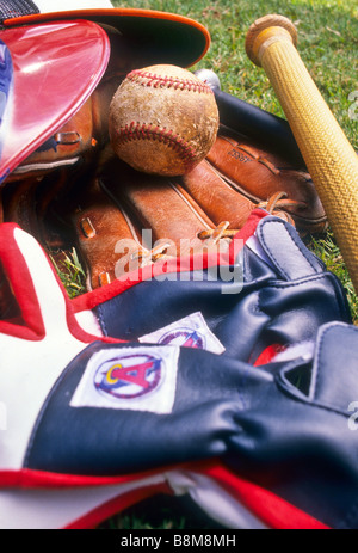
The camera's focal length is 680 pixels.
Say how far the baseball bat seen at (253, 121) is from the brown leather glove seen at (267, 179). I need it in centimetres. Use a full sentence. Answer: distance from the baseball bat seen at (253, 121) to the brown leather glove seen at (267, 179) is roughly 5.0 cm
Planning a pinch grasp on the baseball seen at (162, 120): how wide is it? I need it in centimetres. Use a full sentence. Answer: A grasp on the baseball seen at (162, 120) requires a jaw opening of about 7.1 cm.
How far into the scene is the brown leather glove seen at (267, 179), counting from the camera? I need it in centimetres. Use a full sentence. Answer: The estimated depth of the brown leather glove seen at (267, 179) from the camera is 48.6 cm.
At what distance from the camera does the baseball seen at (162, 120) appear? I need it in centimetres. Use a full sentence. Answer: The distance between the lens and the baseball seen at (162, 120) is 42.8 cm.
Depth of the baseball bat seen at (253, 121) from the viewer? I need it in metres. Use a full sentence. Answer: Relative to the camera, the baseball bat seen at (253, 121) sits at a depth of 0.504 m.
